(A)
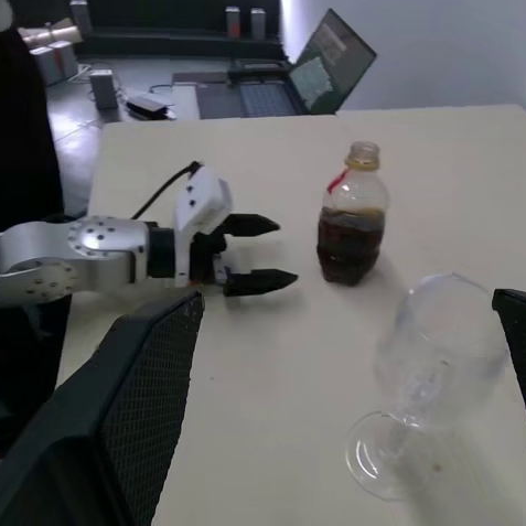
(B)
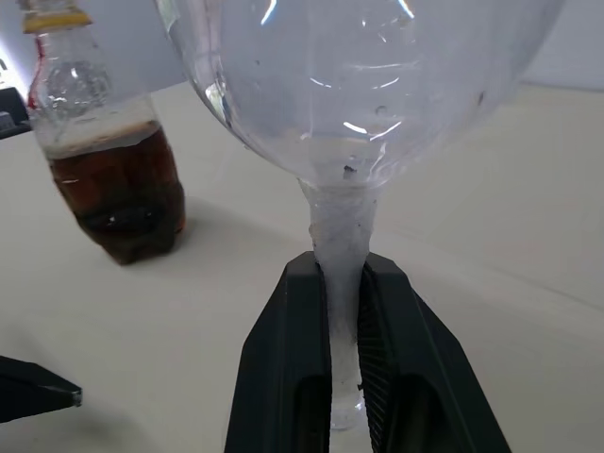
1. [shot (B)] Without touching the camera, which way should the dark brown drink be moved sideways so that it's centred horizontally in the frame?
right
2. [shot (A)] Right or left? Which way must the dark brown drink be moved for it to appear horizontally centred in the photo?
left
